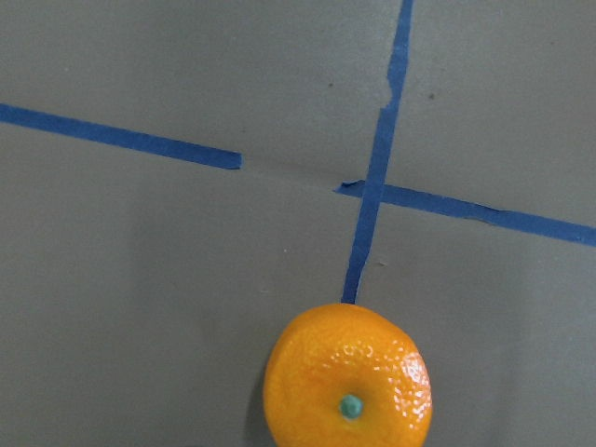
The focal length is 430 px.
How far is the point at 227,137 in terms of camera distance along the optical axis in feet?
0.770

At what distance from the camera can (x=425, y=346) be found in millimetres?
227

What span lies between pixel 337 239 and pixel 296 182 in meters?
0.038

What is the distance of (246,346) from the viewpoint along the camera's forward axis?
0.745ft

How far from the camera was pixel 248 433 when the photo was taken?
224 mm

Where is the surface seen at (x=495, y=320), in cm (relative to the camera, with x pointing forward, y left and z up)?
(22.8, -10.5, -5.3)

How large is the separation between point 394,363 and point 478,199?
106 millimetres

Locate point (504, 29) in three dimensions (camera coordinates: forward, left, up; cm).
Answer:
(23.9, -11.5, 10.7)

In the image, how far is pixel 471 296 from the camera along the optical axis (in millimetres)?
229

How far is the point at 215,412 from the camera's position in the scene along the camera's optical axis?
8.86 inches

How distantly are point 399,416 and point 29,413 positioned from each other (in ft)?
0.626

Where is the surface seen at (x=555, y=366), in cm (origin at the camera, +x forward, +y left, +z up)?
(22.7, -13.6, -7.7)

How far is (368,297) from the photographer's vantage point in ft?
0.751

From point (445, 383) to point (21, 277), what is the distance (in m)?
0.233

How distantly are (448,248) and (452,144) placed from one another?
0.056m

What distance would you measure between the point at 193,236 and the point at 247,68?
0.097 meters

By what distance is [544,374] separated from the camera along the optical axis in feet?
0.743

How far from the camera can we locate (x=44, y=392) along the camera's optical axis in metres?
0.226
